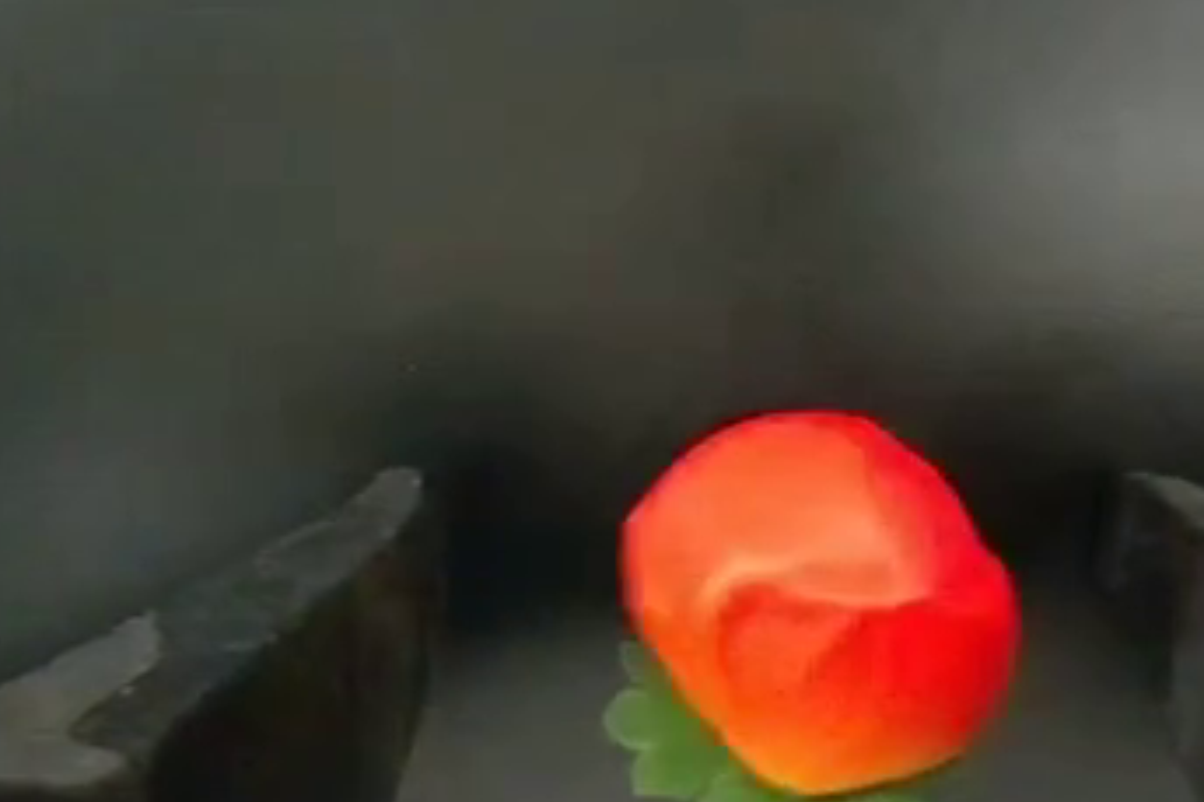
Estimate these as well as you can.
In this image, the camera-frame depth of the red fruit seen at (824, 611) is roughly 3.3 inches.
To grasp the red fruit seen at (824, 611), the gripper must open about 1.1 inches.
